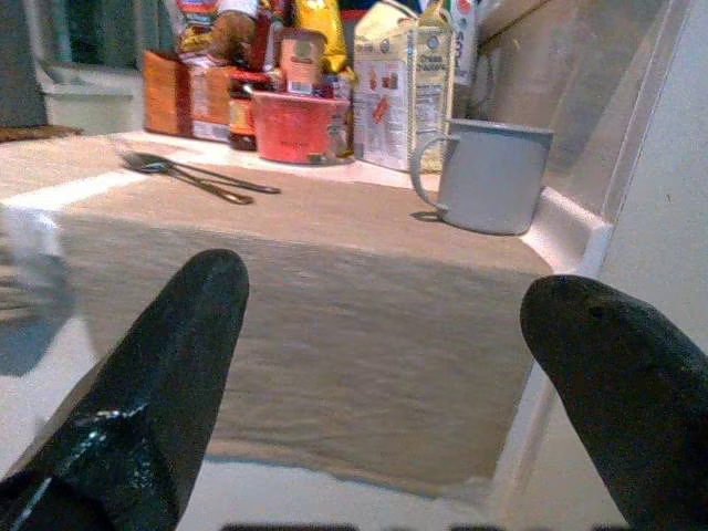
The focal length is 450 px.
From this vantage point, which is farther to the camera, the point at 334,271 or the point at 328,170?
the point at 328,170

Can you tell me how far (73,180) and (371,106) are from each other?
0.39 m

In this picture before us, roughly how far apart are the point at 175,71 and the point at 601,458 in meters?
0.75

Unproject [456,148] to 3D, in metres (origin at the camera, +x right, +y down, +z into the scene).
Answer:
(0.076, -0.084, 0.340)

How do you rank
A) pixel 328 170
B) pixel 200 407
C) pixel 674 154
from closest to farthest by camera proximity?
1. pixel 200 407
2. pixel 674 154
3. pixel 328 170

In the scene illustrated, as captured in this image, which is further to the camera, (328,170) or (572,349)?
(328,170)

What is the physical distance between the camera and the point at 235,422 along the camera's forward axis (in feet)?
1.18

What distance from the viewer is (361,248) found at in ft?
0.94

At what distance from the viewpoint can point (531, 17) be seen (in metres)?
0.50

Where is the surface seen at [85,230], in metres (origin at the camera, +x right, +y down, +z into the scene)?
(-0.181, -0.019, 0.298)

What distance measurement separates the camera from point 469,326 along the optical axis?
0.958 ft

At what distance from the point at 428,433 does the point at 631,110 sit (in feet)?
0.83

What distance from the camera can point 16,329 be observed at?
1.151 feet

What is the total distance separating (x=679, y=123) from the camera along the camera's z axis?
0.23 metres

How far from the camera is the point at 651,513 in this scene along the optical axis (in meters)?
0.07

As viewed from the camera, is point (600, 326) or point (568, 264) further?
point (568, 264)

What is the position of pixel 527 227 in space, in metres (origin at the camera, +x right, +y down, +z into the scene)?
(0.134, -0.025, 0.350)

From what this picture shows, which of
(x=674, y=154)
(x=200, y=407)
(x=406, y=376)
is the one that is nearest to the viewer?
(x=200, y=407)

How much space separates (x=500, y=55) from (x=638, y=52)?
40.0 centimetres

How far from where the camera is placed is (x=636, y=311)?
76 mm

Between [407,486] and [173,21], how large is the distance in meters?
0.70

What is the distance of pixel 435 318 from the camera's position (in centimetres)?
29.3

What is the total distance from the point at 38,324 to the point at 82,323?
0.113 ft
